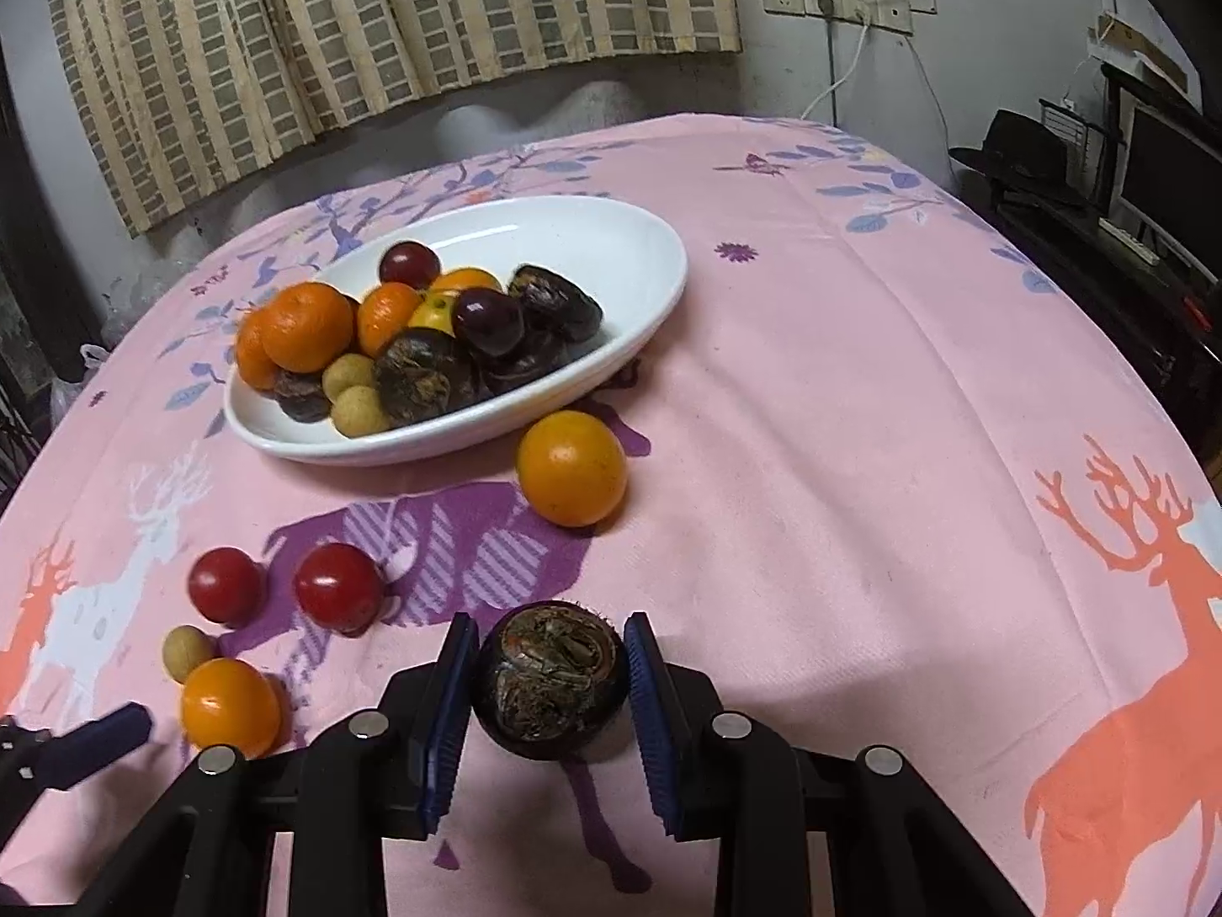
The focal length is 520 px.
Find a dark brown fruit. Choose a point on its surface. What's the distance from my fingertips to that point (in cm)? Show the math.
Where the fingertips would meet: pixel (556, 640), depth ~ 12.9 cm
Dark brown fruit: pixel (560, 679), depth ~ 10.4 cm
Forward = object depth - fingertip depth = 10.4 - 12.9 = -2.5 cm
Right of the fingertips ~ 0.1 cm
Down from the fingertips ~ 0.1 cm
Distance = sqrt(forward**2 + right**2 + down**2) = sqrt((-2.5)**2 + 0.1**2 + 0.1**2) = 2.5 cm
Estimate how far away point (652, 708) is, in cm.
9.0
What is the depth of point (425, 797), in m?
0.068
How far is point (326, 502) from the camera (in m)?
0.208
